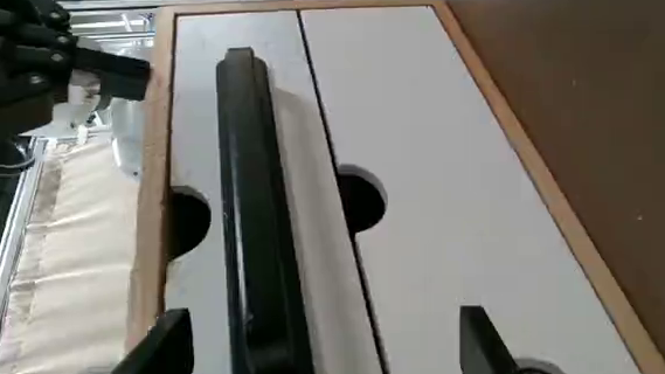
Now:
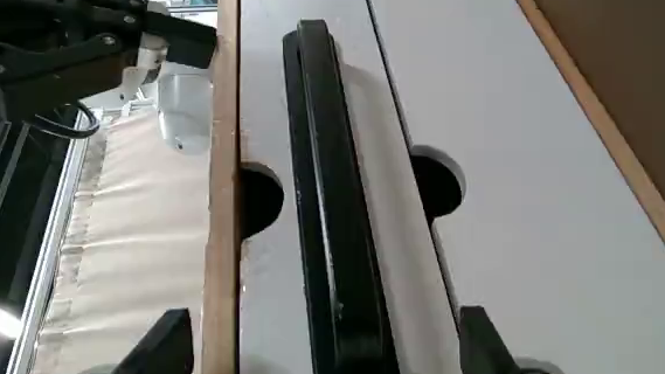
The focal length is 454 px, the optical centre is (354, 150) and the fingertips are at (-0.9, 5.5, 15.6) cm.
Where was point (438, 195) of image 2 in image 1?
[363, 212]
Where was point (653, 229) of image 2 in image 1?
[561, 237]
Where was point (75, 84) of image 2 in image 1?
[0, 125]
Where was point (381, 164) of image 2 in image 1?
[307, 183]
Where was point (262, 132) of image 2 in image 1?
[192, 157]
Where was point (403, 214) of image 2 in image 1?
[326, 229]
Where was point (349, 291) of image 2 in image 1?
[261, 302]
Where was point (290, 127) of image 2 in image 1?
[220, 151]
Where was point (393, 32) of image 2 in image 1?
[325, 56]
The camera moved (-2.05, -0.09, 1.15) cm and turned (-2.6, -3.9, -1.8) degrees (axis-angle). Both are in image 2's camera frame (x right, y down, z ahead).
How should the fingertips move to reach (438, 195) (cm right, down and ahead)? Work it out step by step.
Match in image 1: (363, 212)
Lens distortion: small
Without the rotation = (363, 212) rotated by (2.6, 3.9, 1.8) degrees = (392, 192)
Disparity in x = 392 - 438 = -46 px
Pixels from centre = 392 - 354 = 38 px
Depth = (focal length · move right - pixels from centre · move ahead) / disparity = (454 · (-2.05) - 38 · 1.15) / (-46) = (-930.7 - 43.7) / (-46) = -974.4 / (-46) = 21.2 cm
Right of the camera = (x - centre x) · depth / focal length = (438 - 354) · 21.2 / 454 = 3.9 cm
Down from the camera = (y - centre y) · depth / focal length = (195 - 150) · 21.2 / 454 = 2.1 cm
From the fingertips = (right, down, depth) - fingertips = (3.9, 2.1, 21.2) - (-0.9, 5.5, 15.6) = (4.8, -3.4, 5.6) cm
Is that point where the fingertips would close? no
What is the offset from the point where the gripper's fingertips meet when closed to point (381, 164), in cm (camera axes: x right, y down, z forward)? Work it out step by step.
Match in image 1: (307, 183)
Lens distortion: small
Without the rotation = (307, 183) rotated by (2.6, 3.9, 1.8) degrees = (337, 161)
Disparity in x = 337 - 381 = -44 px
Pixels from centre = 337 - 354 = -17 px
Depth = (focal length · move right - pixels from centre · move ahead) / disparity = (454 · (-2.05) - (-17) · 1.15) / (-44) = (-930.7 - (-19.55)) / (-44) = -911.15 / (-44) = 20.7 cm
Right of the camera = (x - centre x) · depth / focal length = (381 - 354) · 20.7 / 454 = 1.2 cm
Down from the camera = (y - centre y) · depth / focal length = (164 - 150) · 20.7 / 454 = 0.6 cm
From the fingertips = (right, down, depth) - fingertips = (1.2, 0.6, 20.7) - (-0.9, 5.5, 15.6) = (2.1, -4.9, 5.1) cm
Is that point where the fingertips would close? no
